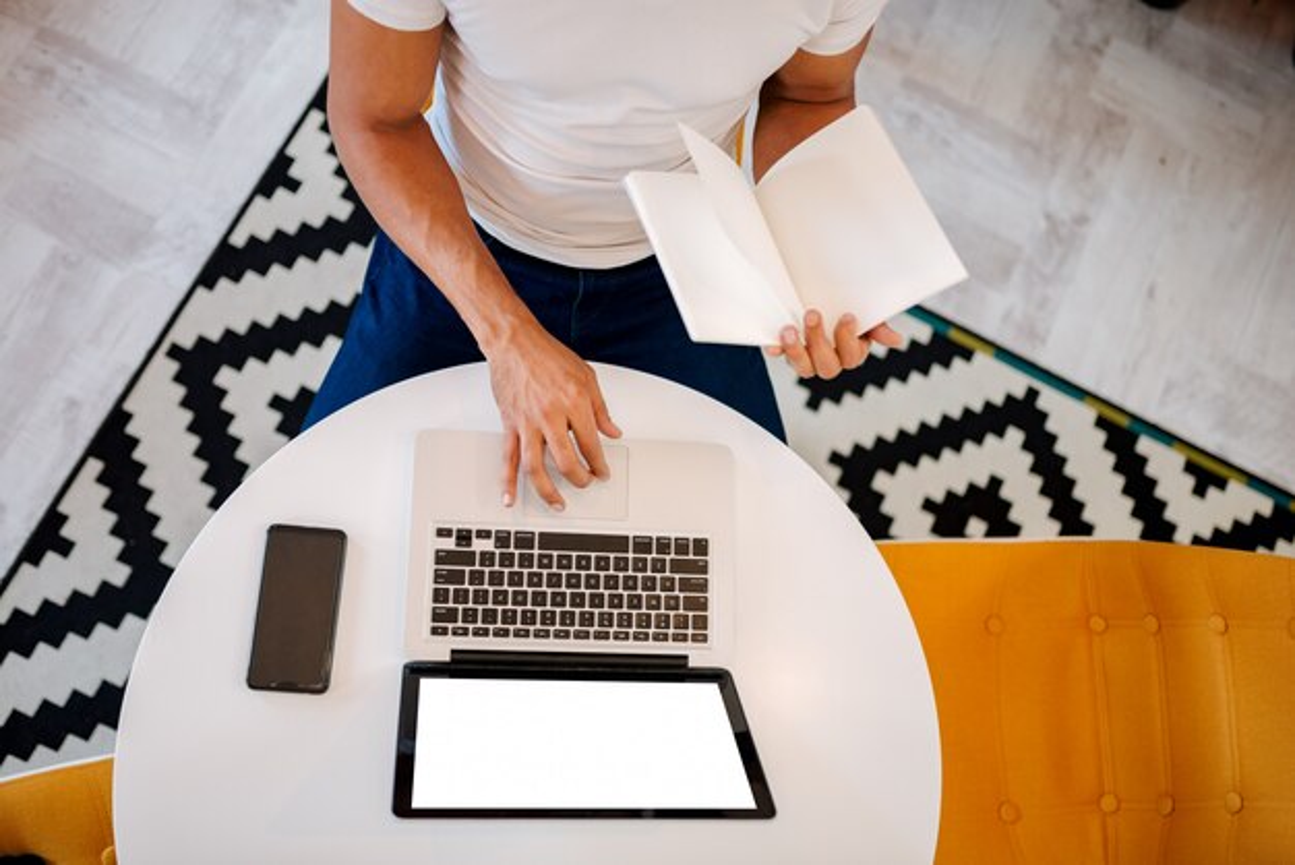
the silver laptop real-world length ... 1.0 feet
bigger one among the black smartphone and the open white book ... the open white book
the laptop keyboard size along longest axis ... 0.9 feet
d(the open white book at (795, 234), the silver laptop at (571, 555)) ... 1.3 feet
